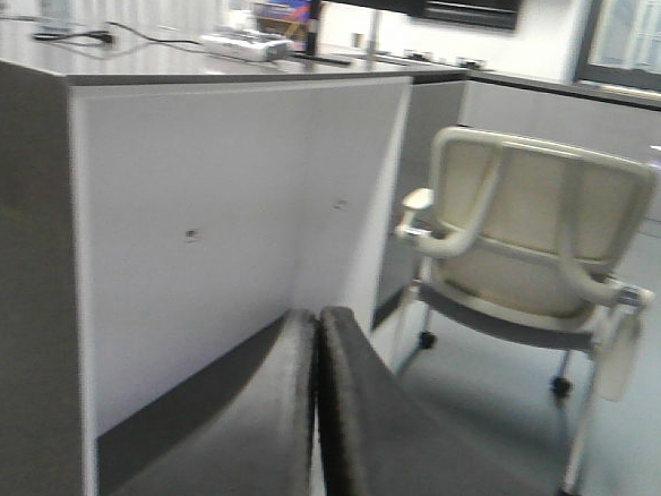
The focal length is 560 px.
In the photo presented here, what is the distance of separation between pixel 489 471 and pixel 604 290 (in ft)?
4.142

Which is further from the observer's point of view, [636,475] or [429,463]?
[636,475]

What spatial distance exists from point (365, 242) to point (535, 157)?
2.758 ft

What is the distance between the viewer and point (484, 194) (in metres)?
1.198

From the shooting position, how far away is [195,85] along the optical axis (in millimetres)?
868

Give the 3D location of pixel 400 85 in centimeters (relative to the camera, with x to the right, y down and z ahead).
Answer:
(20.9, -48.6, 165.6)

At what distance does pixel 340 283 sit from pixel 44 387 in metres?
1.183

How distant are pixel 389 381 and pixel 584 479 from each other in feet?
5.383

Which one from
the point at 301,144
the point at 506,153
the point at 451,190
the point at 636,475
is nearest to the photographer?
the point at 506,153

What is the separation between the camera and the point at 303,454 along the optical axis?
68 mm

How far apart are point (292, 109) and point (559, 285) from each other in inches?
36.90

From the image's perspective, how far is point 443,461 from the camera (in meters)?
0.068

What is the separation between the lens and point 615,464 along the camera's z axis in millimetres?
1559

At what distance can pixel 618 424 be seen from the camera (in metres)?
1.726

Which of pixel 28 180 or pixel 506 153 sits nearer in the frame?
pixel 28 180

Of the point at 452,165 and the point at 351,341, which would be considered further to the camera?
the point at 452,165

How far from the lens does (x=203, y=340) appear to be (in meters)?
1.690

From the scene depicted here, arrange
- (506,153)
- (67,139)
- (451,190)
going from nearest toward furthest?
1. (67,139)
2. (506,153)
3. (451,190)

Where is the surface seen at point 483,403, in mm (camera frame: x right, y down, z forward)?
(461, 467, 1742)

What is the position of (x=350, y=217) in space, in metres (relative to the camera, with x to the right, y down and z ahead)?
(0.067, -0.102, 1.885)

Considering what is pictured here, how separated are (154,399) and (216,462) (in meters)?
1.626

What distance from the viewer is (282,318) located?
6.695 ft

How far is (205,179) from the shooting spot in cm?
147.2
